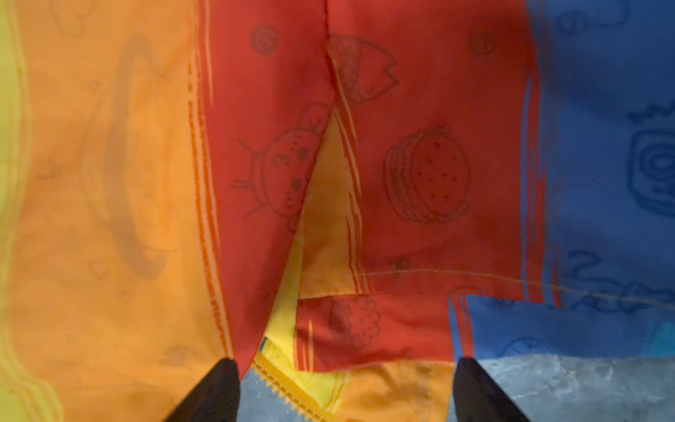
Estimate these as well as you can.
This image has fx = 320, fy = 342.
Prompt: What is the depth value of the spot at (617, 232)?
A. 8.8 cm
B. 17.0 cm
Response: A.

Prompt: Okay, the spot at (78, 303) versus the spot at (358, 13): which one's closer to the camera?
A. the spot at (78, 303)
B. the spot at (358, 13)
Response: B.

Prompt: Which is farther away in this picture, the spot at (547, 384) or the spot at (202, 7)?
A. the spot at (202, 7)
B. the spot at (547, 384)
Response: B.

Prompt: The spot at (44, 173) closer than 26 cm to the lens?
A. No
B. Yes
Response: B.

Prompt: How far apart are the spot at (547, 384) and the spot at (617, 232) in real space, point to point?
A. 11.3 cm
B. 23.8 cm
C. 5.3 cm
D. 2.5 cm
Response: C.

